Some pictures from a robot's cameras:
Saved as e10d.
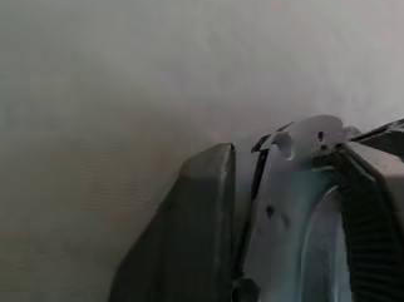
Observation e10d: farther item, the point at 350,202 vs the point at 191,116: point at 191,116
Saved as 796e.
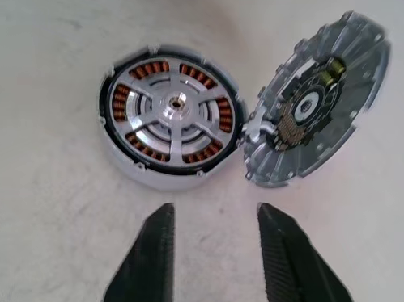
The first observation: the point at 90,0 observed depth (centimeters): 13.3
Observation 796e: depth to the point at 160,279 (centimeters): 6.6
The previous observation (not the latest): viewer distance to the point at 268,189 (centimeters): 10.4
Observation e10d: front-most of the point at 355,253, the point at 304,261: point at 355,253
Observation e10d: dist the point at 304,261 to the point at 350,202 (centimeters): 2.6
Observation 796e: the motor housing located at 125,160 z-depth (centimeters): 17.3
